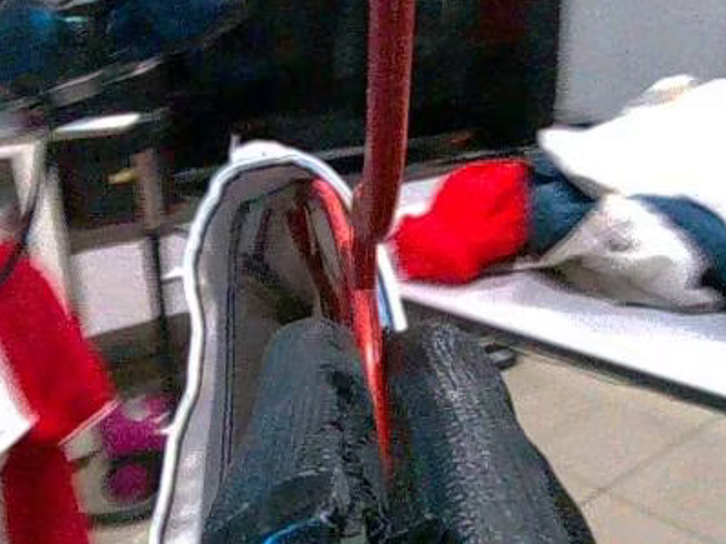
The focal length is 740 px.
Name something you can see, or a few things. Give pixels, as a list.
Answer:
- red hanger [384,95]

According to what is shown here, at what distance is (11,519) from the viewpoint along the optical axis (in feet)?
3.06

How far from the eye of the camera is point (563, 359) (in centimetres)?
68.7

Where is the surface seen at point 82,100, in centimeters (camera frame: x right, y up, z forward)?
(-12.4, 7.6, 32.0)

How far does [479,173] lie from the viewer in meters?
1.00

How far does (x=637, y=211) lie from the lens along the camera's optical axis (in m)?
0.75

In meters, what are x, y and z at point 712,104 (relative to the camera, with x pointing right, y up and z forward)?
(0.393, 0.188, 0.858)

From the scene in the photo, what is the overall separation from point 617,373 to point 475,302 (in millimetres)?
202

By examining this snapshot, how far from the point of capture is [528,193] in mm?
914

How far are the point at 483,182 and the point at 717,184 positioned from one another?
298 mm

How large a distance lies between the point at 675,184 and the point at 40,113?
2.110 ft

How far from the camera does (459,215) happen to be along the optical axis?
0.93 m

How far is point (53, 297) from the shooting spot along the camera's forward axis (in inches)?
34.70

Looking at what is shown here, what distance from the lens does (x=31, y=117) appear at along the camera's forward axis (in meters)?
0.32
